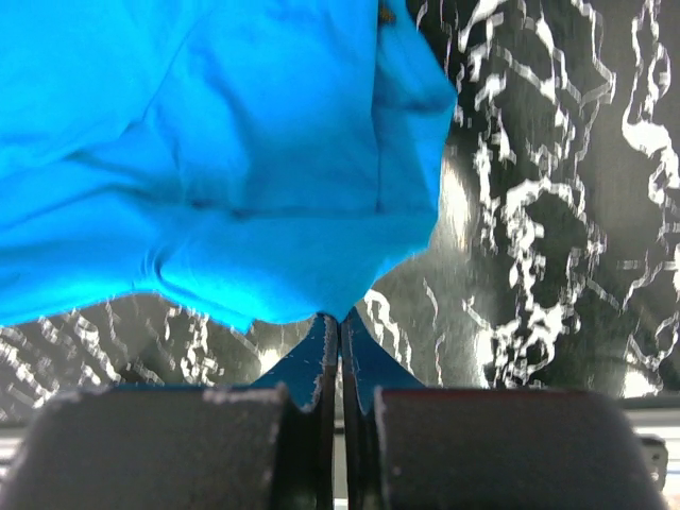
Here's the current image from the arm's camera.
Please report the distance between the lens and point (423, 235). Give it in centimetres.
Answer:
~28.6 centimetres
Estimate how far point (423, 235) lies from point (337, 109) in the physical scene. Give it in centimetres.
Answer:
~10.3 centimetres
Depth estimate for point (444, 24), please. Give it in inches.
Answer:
~10.0 inches
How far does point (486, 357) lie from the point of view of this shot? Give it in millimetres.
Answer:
~376 millimetres
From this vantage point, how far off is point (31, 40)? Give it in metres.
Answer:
~0.302 metres
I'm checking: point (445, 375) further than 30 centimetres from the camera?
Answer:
yes
